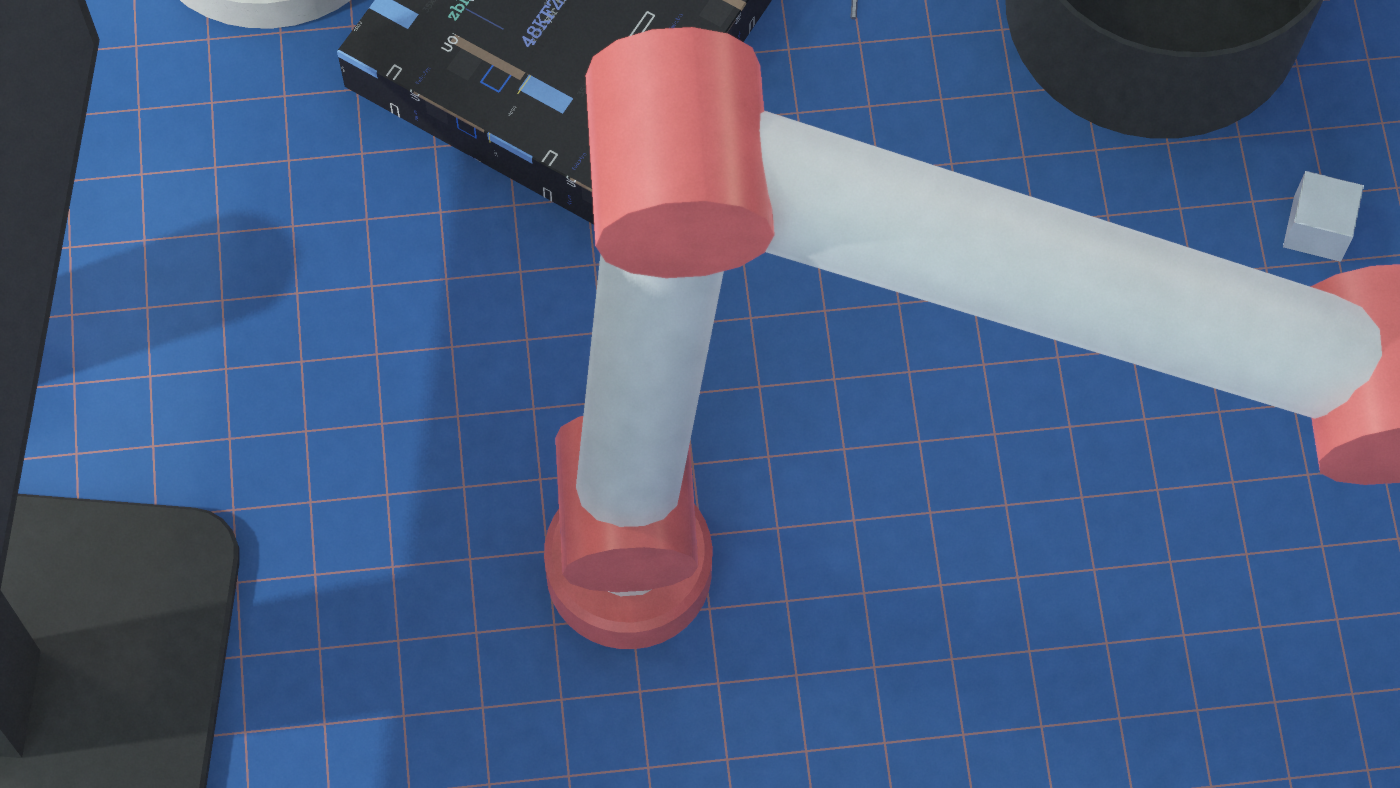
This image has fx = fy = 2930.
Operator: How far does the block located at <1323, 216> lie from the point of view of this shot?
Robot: 1.53 metres
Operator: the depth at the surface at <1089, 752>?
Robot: 1.45 metres
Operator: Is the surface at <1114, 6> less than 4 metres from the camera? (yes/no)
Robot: yes
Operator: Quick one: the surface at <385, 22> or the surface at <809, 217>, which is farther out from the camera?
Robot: the surface at <385, 22>
